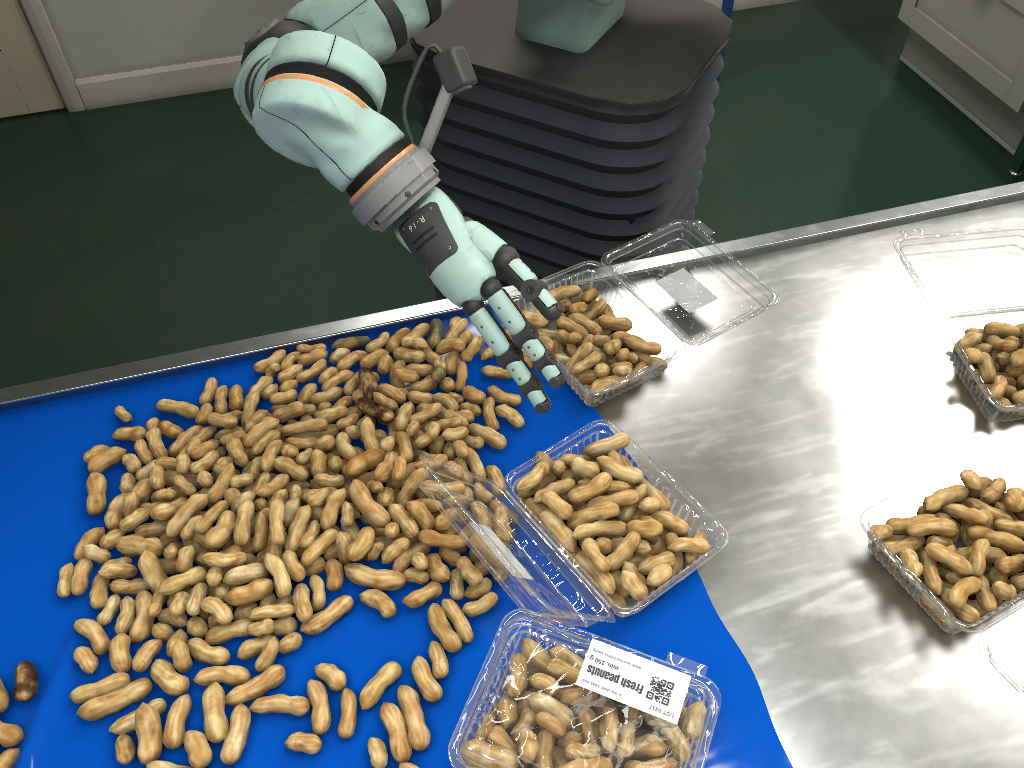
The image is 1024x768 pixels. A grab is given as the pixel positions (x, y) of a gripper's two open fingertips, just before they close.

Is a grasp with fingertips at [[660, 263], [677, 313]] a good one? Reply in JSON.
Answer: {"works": false, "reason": "finger_hits_object"}

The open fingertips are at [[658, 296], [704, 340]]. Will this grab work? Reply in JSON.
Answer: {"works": false, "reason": "finger_hits_object"}

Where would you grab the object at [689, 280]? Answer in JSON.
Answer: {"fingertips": [[654, 283], [699, 325]]}

